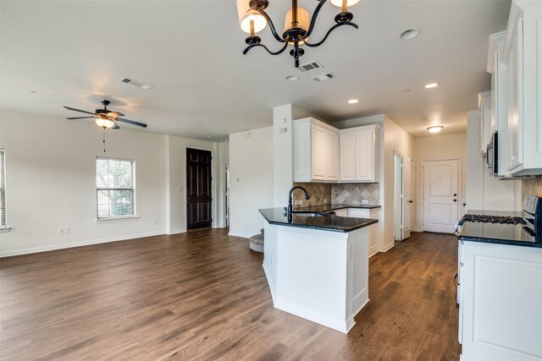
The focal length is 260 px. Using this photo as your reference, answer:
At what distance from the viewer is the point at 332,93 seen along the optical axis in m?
4.04

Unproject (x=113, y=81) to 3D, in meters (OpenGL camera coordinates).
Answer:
(-2.10, 1.32, -3.54)

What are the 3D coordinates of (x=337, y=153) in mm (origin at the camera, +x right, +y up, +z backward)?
(1330, 542, -5293)

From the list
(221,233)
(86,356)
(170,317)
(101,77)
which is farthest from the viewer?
(221,233)

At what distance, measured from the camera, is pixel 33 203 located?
5.23m

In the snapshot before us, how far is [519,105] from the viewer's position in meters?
1.62

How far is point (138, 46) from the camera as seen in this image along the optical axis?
2645mm

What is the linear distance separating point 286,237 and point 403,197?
4.86 metres

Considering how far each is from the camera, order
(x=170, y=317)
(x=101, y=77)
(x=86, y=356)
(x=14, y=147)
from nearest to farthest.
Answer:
(x=86, y=356) → (x=170, y=317) → (x=101, y=77) → (x=14, y=147)

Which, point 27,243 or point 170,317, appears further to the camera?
point 27,243

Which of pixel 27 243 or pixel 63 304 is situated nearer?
pixel 63 304

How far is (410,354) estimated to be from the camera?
206cm

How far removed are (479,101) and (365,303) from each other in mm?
3301

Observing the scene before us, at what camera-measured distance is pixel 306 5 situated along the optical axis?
2096 mm

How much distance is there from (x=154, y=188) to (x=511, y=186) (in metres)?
7.60

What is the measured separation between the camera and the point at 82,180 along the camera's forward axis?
19.3 ft

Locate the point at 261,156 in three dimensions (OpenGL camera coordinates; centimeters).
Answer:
(-24, 59, -655)

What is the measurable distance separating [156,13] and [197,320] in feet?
9.11

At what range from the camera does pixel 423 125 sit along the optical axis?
612 cm

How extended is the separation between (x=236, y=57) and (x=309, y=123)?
187 cm

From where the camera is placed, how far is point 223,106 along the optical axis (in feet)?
15.6

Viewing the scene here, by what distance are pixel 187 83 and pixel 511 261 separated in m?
3.82

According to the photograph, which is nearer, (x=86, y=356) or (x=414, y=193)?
(x=86, y=356)
